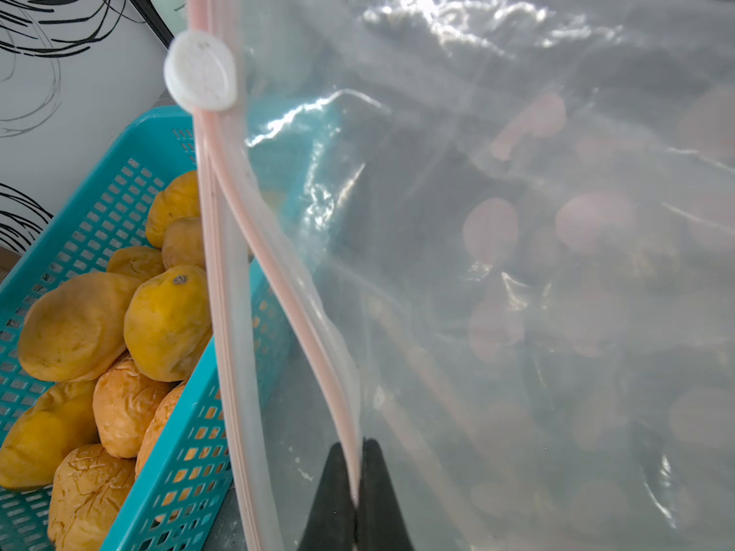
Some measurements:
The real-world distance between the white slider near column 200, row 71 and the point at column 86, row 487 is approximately 11 inches.
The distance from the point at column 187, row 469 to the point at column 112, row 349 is 5 inches.
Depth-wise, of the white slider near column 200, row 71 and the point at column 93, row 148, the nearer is the white slider near column 200, row 71.
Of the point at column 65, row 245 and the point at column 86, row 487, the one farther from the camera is the point at column 65, row 245.
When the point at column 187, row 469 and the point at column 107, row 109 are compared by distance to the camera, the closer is the point at column 187, row 469.
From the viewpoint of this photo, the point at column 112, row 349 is 9 inches away.
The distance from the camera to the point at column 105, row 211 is 12 inches.
